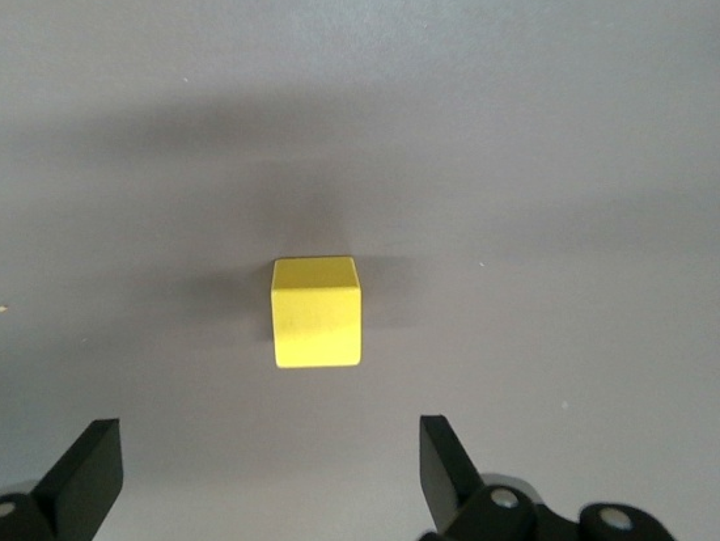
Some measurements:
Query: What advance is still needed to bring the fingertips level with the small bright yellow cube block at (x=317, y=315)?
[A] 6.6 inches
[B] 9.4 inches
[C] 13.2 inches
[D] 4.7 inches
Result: [D] 4.7 inches
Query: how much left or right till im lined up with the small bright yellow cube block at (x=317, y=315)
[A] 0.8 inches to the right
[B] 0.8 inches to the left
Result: [A] 0.8 inches to the right
